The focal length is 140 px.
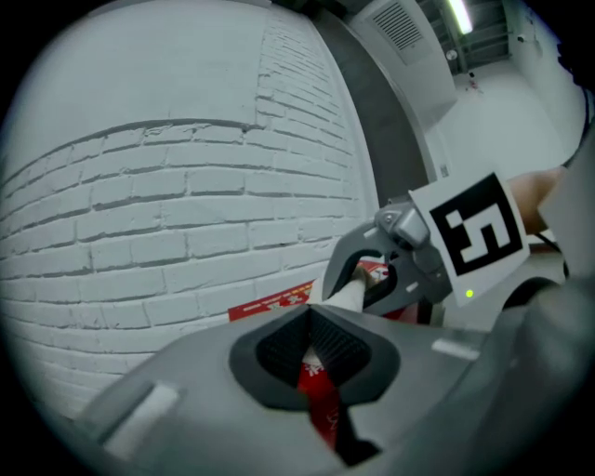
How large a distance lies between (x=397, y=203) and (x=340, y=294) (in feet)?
0.344

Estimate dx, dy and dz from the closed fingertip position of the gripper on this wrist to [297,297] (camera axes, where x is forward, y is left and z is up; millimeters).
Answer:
(123, 16, -56)

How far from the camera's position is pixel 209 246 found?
25.0 centimetres

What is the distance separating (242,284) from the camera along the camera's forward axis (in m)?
0.280

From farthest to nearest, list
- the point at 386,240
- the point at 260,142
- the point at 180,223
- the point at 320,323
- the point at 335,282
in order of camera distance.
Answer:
the point at 260,142, the point at 180,223, the point at 335,282, the point at 386,240, the point at 320,323

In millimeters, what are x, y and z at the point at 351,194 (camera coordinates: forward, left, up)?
(477, -181, 148)

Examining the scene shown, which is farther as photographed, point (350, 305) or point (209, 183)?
point (209, 183)

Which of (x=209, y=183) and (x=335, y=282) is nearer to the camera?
(x=335, y=282)

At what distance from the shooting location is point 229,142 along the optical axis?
27.1 centimetres

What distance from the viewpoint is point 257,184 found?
307 mm

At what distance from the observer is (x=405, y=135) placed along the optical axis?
0.365 metres

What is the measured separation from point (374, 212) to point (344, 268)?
0.452 meters

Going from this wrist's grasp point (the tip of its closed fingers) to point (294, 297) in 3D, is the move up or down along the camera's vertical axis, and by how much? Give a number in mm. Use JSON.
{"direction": "down", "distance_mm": 57}

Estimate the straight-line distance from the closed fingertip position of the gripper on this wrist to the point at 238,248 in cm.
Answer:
22.3

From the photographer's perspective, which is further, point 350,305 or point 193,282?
point 193,282

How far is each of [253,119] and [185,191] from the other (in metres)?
0.252

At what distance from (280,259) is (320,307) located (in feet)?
0.772

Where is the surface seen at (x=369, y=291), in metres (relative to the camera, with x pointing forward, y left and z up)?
(0.153, -0.082, -0.068)

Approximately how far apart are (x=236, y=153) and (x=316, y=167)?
0.231 metres

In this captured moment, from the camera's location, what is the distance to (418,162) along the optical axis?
353 millimetres

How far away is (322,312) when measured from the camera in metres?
0.095

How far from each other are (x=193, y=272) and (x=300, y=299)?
0.213m

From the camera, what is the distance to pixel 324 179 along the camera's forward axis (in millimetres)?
415

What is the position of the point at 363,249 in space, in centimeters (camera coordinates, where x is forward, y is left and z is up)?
(13.1, -6.0, -1.4)

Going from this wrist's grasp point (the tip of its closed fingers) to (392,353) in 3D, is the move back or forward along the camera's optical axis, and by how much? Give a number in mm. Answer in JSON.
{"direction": "back", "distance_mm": 68}

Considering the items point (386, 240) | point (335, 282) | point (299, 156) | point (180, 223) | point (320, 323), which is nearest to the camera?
point (320, 323)

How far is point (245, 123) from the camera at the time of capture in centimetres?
28.7
